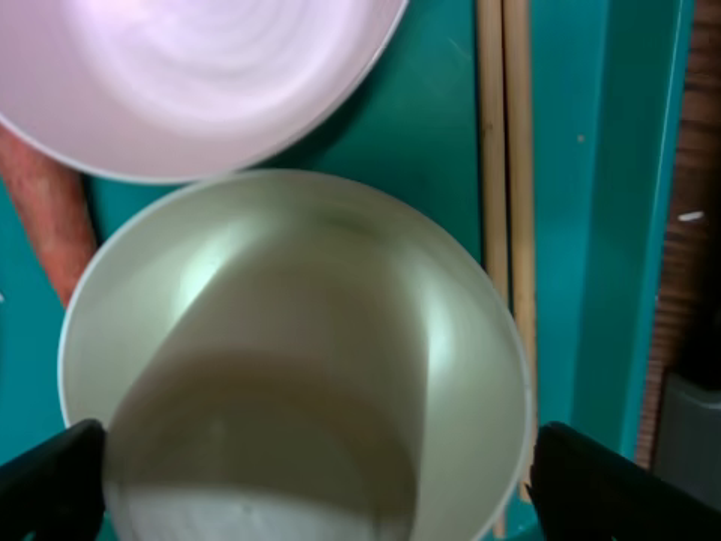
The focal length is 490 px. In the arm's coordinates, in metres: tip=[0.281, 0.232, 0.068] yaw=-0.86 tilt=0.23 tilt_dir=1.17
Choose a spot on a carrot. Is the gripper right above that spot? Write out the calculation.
Carrot: at (45, 190)
Where the gripper would land: (319, 447)
Error right in the image ≈ -0.090 m
Error up in the image ≈ 0.046 m
Image right, in the arm's axes = (cos(yaw), sin(yaw)) = (cos(-0.86), sin(-0.86)) = (0.652, -0.758)
Image up, in the arm's axes = (-sin(yaw), cos(yaw)) = (0.758, 0.652)
Move = error right * image right + error up * image up = -0.090 * (0.652, -0.758) + 0.046 * (0.758, 0.652) = (-0.024, 0.098) m
Target = tip + move = (0.281, 0.232) + (-0.024, 0.098) = (0.257, 0.330) m
Length of the move = sqrt((-0.024)^2 + 0.098^2) = 0.101 m
Lined up (within 0.02 m)? 0.101 >= 0.02, so no
